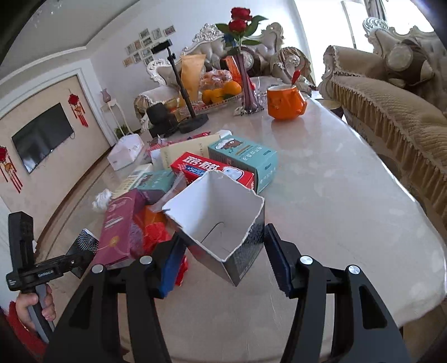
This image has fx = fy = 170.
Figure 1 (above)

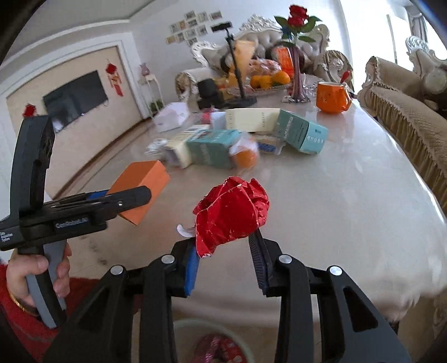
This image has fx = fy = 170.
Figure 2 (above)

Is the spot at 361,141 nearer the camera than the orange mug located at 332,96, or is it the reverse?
The spot at 361,141.
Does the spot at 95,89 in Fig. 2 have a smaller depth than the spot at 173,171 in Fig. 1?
No.
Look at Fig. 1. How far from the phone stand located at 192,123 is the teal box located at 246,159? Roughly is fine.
16 inches.
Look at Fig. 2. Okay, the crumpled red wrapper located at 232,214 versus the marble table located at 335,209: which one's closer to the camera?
The crumpled red wrapper.
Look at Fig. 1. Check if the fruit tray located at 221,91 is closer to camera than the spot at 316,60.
Yes.
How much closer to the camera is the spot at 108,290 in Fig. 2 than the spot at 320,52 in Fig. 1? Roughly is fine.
68 inches.
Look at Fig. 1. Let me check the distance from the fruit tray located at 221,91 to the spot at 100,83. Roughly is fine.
142 inches.
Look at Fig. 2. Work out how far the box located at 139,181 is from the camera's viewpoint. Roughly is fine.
6 inches.
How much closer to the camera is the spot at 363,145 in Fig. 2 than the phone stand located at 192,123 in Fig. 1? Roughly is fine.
12 inches.
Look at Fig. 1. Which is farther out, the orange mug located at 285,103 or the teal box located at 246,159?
The orange mug.
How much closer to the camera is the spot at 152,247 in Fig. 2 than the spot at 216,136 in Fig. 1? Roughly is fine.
4 inches.
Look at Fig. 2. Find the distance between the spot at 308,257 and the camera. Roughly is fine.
5 inches.
